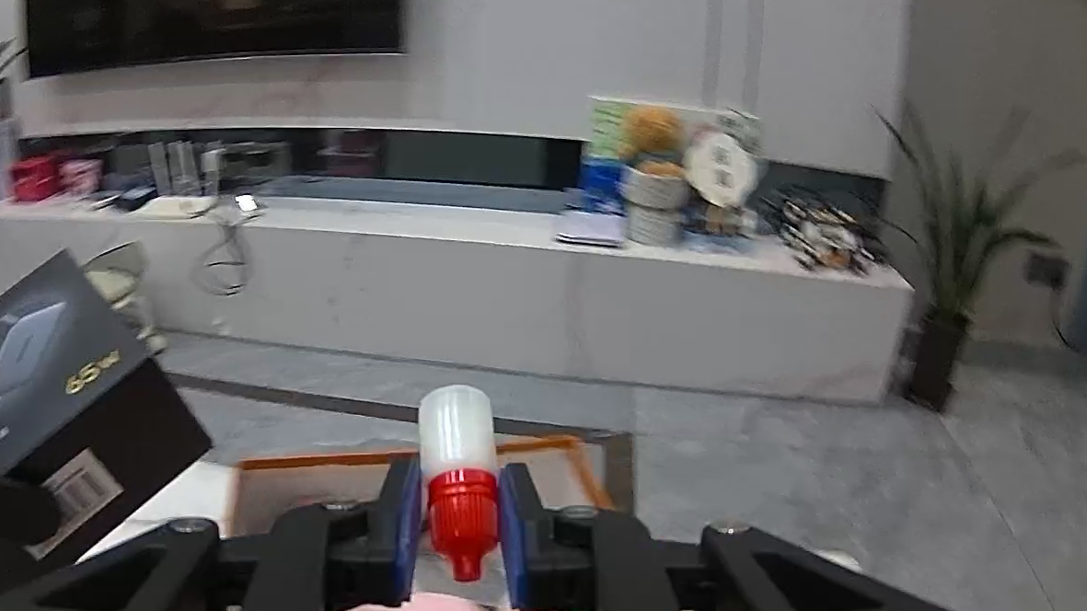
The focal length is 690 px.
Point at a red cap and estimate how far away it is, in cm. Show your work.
Position in the image: (462, 499)
Edges: (462, 469), (464, 582)
Size in the image = √((464 − 462)² + (582 − 469)²) = 113 px
Actual size ≈ 2.3 cm
Distance from the camera = focal length × actual size ÷ size in the image = 690 × 2.3 ÷ 113 = 14.0 cm
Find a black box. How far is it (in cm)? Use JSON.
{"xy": [48, 391], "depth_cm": 17.5}
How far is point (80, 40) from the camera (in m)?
1.638
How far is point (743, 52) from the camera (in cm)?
145.4
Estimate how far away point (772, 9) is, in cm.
139.6
